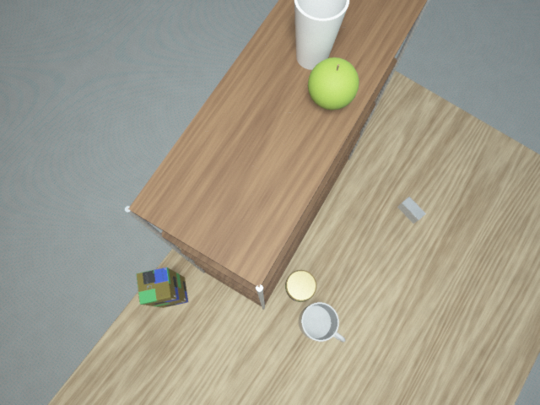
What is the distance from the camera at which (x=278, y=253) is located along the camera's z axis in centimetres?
49.0

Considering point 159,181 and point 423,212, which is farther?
point 423,212

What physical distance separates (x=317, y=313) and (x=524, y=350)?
559 mm

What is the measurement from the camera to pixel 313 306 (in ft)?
3.556

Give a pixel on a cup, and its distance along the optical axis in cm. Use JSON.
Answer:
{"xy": [315, 29], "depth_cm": 48.0}

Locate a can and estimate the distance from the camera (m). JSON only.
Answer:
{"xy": [300, 285], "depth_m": 1.070}

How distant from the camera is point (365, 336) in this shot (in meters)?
1.066

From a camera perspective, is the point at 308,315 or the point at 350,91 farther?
the point at 308,315

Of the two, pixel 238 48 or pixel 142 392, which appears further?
pixel 238 48

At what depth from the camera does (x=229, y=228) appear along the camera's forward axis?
1.637 feet

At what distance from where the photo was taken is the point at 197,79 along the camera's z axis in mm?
2188

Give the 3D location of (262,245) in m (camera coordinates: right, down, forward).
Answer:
(-0.009, 0.053, 0.493)

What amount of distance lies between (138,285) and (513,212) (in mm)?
1067

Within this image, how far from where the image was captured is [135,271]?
1.878 m

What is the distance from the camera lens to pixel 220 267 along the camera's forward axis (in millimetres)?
640

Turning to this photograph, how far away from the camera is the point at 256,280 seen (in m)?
0.480

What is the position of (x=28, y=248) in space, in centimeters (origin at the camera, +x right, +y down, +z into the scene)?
(-116.5, 22.2, 190.6)

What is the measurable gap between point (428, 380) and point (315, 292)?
0.370m

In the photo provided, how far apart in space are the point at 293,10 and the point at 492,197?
2.967 feet
